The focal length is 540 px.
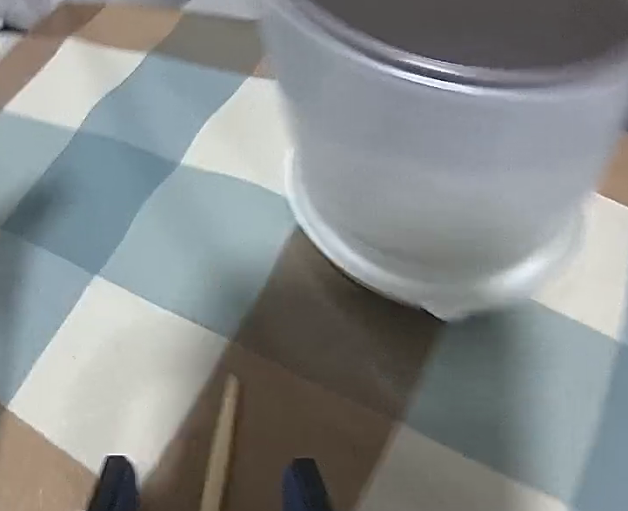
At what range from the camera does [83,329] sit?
0.606 ft

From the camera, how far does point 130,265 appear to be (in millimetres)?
199

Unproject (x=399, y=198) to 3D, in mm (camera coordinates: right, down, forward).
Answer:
(21, -14, 132)

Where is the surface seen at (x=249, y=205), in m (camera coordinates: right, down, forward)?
(-0.025, -0.020, 0.210)

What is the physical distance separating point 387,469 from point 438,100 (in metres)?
0.11

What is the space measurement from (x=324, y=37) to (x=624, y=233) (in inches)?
6.26

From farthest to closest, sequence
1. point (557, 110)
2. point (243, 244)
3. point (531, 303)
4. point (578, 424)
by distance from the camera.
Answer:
point (243, 244) > point (531, 303) > point (578, 424) > point (557, 110)

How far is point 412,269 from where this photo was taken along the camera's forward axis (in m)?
0.16

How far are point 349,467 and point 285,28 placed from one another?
122mm

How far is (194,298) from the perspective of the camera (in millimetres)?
189

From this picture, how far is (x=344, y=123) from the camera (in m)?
0.12

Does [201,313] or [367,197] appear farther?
[201,313]

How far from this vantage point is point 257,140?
0.748ft

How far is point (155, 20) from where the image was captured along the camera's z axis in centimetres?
28.8

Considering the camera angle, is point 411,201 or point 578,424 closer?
point 411,201

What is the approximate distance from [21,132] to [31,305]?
0.361 feet

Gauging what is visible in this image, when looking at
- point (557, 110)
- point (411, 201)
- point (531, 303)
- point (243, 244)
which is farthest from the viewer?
point (243, 244)

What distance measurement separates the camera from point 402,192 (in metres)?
0.13

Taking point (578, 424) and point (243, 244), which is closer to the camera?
point (578, 424)

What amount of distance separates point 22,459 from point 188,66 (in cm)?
20.1

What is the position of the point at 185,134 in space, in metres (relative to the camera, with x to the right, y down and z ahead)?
(-0.056, -0.055, 0.234)

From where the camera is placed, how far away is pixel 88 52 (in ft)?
0.91

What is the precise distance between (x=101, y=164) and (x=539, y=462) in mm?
213
